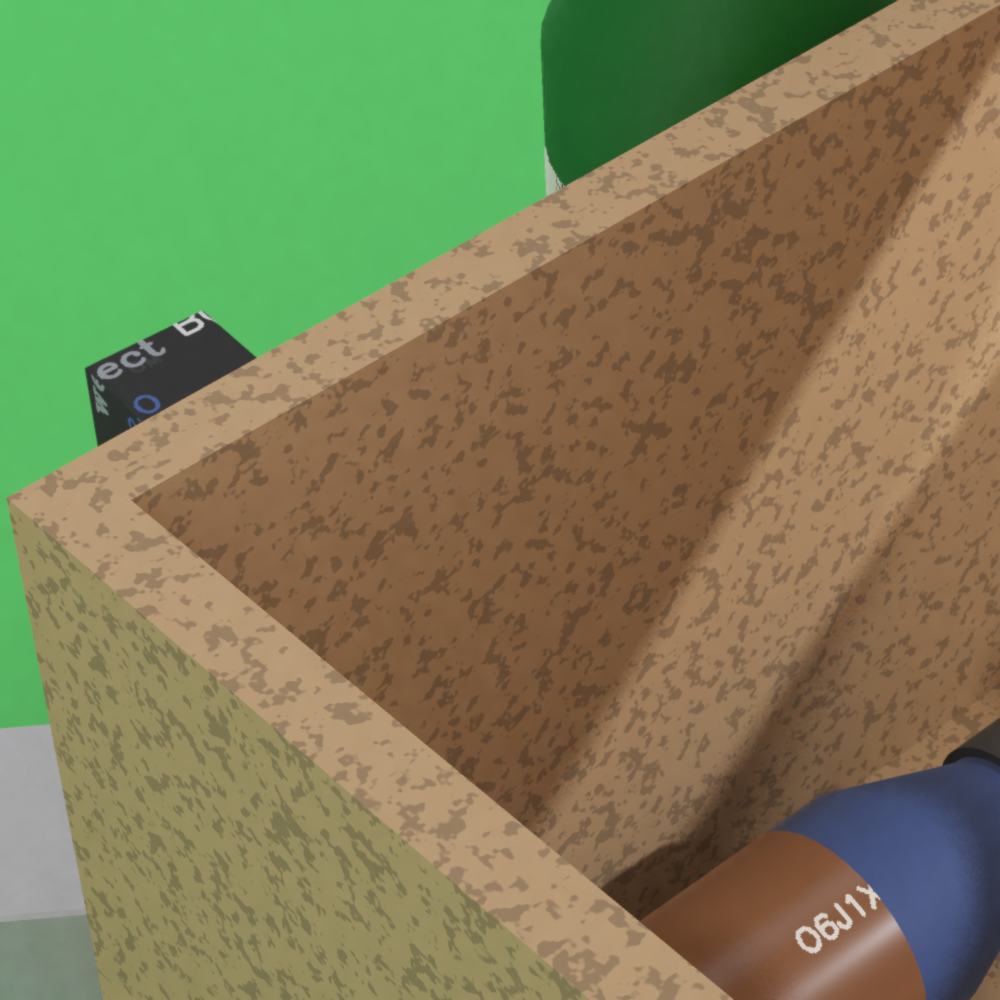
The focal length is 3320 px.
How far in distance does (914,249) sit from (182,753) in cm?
17.3

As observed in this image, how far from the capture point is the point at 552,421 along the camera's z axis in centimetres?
51.6

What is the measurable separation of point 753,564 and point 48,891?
0.13 meters

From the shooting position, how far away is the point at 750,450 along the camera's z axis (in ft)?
1.83

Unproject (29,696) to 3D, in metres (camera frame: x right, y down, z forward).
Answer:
(-0.095, 0.040, 0.673)

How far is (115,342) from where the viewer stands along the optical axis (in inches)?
29.79

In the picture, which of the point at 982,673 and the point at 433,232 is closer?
the point at 982,673

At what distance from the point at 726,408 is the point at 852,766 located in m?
0.12

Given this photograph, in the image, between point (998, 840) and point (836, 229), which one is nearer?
point (836, 229)

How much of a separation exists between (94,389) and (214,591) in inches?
7.77

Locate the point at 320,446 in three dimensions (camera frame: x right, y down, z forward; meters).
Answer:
(-0.026, -0.008, 0.482)

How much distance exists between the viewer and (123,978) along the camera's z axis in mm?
521

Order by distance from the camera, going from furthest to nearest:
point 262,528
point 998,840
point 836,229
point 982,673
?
point 982,673 → point 998,840 → point 836,229 → point 262,528

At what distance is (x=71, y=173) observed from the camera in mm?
806

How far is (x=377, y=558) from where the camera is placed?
50.4cm

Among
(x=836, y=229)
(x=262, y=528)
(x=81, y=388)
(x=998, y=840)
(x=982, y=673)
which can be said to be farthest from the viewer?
(x=81, y=388)

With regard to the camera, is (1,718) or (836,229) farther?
(1,718)

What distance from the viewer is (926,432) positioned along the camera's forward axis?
0.59m

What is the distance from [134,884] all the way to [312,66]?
378 mm

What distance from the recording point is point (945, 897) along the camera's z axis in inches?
22.38

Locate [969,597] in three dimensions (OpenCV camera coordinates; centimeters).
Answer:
(9.0, 1.9, 63.3)

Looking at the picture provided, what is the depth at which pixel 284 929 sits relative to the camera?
457mm

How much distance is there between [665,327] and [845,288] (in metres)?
0.04
